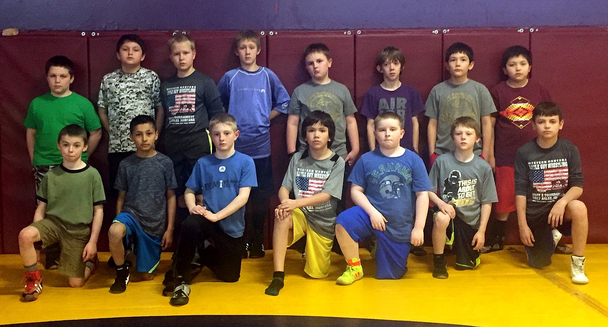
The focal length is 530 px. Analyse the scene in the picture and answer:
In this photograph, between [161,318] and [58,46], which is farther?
[58,46]

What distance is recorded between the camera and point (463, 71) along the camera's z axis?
4008mm

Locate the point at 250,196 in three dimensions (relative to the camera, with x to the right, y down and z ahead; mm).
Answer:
(-409, 258, 4102)

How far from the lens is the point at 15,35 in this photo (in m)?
4.10

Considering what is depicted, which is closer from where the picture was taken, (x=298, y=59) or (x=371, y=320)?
(x=371, y=320)

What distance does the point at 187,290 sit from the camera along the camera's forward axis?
320 cm

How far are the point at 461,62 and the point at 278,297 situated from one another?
2.21 metres

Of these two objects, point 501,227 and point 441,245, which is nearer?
point 441,245

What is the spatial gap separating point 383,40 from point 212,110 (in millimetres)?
1448

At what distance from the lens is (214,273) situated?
3.56 meters

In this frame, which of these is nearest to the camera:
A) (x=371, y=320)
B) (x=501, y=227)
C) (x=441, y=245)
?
(x=371, y=320)

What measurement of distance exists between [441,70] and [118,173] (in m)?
2.55

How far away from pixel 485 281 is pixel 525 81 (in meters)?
1.63

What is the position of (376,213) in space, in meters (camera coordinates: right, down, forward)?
(0.47, 0.32, 3.44)

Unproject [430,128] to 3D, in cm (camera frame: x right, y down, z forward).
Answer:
(97, -27, 409)

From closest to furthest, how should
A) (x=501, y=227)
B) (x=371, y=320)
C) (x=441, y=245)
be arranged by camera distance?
(x=371, y=320)
(x=441, y=245)
(x=501, y=227)

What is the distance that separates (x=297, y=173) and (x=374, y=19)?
5.10 feet

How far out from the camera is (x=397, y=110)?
4.03 meters

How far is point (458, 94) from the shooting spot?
159 inches

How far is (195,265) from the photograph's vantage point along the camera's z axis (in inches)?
140

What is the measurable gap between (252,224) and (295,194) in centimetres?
67

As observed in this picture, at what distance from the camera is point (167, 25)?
4277mm

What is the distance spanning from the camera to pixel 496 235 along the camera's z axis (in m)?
4.20
